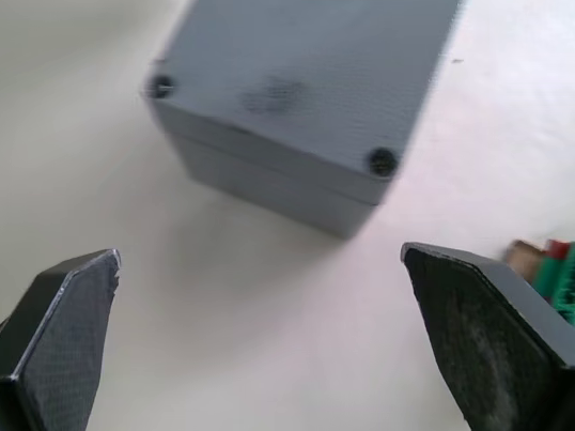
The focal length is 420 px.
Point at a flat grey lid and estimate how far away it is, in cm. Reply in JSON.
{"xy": [319, 72], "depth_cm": 10.5}
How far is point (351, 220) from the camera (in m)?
0.129
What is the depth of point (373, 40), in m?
0.106
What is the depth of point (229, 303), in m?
0.150
